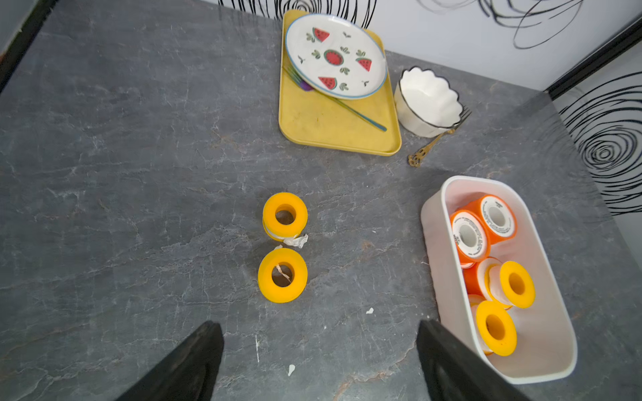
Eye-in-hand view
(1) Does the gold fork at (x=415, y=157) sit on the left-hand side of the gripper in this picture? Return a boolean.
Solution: False
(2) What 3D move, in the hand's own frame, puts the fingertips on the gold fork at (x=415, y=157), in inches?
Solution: Right: 7.1 inches / down: 1.2 inches / forward: 13.6 inches
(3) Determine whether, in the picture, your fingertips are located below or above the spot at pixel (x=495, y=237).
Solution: Below
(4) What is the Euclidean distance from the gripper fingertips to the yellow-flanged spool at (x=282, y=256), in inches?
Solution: 7.1 inches
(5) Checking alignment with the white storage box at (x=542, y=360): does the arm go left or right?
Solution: Right
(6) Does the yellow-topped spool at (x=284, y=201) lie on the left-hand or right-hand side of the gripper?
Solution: Left
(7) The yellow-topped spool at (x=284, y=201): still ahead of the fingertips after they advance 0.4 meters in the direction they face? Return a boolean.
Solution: False
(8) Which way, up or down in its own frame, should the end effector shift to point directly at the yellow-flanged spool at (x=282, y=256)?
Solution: Down
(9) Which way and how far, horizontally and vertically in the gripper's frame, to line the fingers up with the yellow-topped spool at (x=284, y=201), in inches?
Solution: Left: 1.8 inches / down: 1.8 inches
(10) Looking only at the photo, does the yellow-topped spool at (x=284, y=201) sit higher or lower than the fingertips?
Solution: Higher
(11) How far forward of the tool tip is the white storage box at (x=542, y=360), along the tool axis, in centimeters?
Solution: 11.2 centimeters
